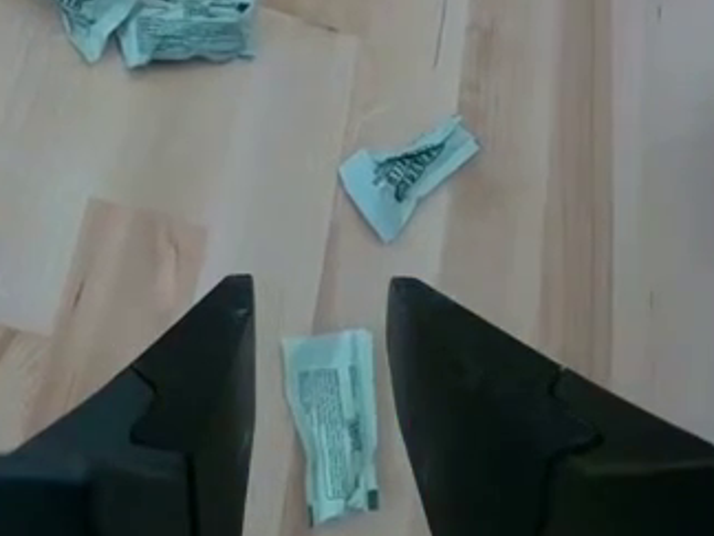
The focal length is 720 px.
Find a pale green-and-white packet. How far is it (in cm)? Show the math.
Location: (329, 362)
Edge pixels: (327, 335), (338, 516)
Span in pixels = √((338 − 327)² + (516 − 335)²) = 181 px
True span ≈ 5.9 cm
Depth = focal length × true span ÷ span in pixels = 720 × 5.9 ÷ 181 = 23.5 cm
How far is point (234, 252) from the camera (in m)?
0.25
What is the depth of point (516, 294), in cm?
27.8
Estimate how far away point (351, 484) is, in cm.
23.9
